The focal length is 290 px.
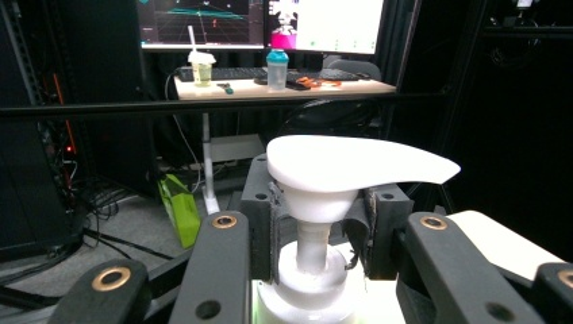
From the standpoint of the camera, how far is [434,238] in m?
0.066

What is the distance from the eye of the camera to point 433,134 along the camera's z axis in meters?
1.437

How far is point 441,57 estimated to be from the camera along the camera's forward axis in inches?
49.97

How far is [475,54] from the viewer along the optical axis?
47.96 inches

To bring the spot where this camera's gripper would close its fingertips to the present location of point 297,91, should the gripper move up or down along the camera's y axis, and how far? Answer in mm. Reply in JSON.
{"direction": "up", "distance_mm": 306}

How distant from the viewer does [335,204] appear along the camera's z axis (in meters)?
0.088

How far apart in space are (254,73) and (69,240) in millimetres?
1150

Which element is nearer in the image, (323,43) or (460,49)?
(460,49)

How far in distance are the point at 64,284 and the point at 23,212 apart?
339 millimetres

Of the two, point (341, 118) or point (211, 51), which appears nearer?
point (341, 118)

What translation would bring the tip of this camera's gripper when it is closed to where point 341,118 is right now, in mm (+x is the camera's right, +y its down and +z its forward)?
(232, -202, 1180)

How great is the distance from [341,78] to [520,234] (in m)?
1.027

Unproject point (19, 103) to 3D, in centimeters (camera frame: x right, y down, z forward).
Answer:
(-101.9, -22.6, 111.1)

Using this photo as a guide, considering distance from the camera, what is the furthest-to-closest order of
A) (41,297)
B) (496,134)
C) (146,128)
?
(146,128) → (496,134) → (41,297)

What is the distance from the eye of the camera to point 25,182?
1.163 m

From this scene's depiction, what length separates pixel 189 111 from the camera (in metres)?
0.958

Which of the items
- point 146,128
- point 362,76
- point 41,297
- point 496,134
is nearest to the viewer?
point 41,297

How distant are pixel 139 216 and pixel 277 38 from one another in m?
1.214

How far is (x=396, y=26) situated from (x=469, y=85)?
1069 millimetres

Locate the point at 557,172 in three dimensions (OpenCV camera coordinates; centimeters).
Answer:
(98.3, 3.5, 105.6)

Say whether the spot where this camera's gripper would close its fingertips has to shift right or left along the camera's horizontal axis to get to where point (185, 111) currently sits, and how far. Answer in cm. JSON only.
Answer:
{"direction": "left", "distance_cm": 33.7}

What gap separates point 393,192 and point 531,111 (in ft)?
4.521

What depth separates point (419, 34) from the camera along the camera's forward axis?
1.168m

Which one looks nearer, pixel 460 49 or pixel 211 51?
pixel 460 49

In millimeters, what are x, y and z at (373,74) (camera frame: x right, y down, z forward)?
(596, -599, 2002)

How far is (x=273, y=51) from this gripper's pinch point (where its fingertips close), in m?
1.155

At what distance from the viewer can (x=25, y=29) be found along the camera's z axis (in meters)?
1.365
